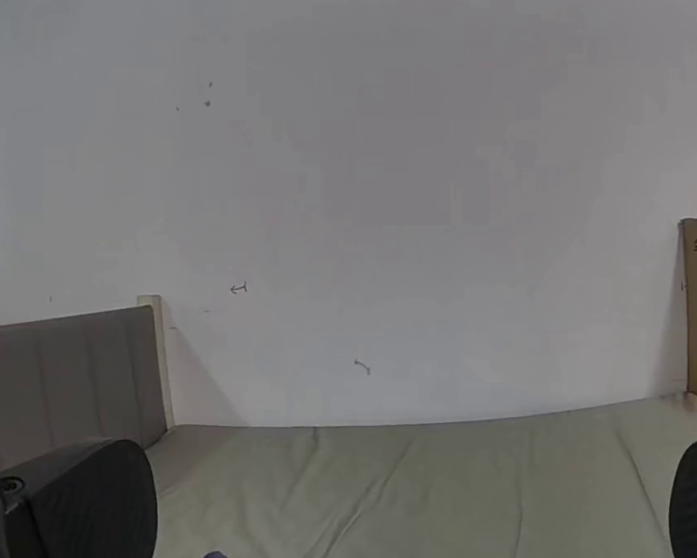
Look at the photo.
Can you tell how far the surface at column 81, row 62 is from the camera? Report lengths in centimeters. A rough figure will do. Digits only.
138

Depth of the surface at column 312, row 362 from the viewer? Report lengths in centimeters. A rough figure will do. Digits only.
127

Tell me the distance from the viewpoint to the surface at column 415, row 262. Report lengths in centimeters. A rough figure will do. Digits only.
122

